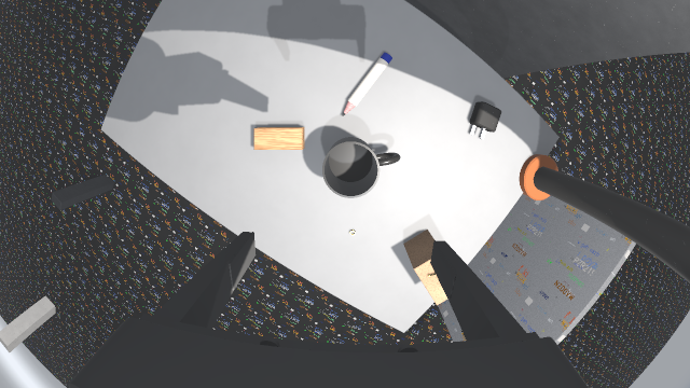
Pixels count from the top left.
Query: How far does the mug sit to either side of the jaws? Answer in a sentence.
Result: The horizontal offset in the image from the tool tip to the mug is 1.1 cm right.
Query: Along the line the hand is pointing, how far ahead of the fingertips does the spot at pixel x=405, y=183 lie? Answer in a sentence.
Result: Only counting the approach direction, the spot at pixel x=405, y=183 is forward of the fingertip plane by 36.6 cm.
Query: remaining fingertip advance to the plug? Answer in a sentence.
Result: Along where the gripper points, the separation between its tips and the plug is 33.2 cm.
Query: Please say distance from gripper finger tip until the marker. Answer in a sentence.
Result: The marker is located 37.2 cm from the end effector's fingertips.
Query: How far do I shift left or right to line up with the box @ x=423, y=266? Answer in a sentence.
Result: With respect to the gripper tips, the lateral displacement of the box @ x=423, y=266 is 11.9 cm right.
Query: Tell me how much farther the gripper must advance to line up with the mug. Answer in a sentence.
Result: Along the gripper's pointing direction, the mug lies ahead of the fingertips by 36.3 cm.
